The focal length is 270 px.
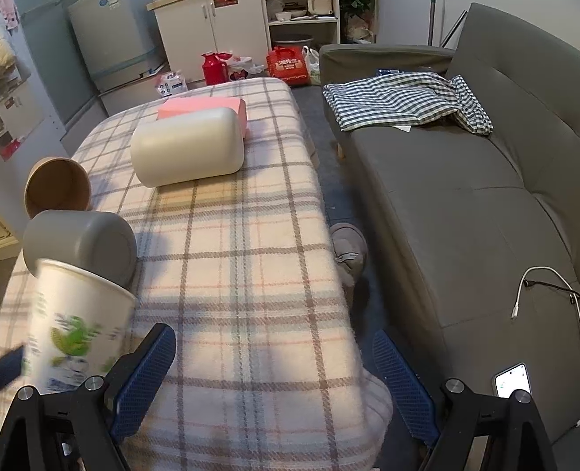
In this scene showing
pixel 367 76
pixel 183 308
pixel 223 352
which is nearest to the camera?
pixel 223 352

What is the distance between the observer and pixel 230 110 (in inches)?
9.13

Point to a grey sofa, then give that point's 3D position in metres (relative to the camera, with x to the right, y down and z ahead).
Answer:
(475, 203), at (0.405, -0.075, 0.494)

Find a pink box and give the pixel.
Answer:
(205, 103)

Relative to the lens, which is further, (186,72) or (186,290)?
(186,72)

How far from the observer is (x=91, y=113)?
1.394 meters

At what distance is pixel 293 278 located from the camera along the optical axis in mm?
194

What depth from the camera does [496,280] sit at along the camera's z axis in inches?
15.10

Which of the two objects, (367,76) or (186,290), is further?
(367,76)

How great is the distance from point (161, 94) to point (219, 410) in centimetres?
192.0

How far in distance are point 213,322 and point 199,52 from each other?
1903mm

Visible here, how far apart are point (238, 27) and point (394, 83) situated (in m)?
1.229

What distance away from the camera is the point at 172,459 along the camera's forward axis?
4.57 inches

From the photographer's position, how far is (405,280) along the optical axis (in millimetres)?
457

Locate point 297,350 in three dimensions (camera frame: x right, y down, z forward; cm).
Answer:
(0.5, 7.2, 16.2)

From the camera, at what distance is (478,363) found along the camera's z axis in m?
0.308

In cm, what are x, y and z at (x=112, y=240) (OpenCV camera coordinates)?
(-13.1, 0.2, 17.1)

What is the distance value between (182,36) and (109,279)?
6.157 feet

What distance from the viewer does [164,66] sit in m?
1.525
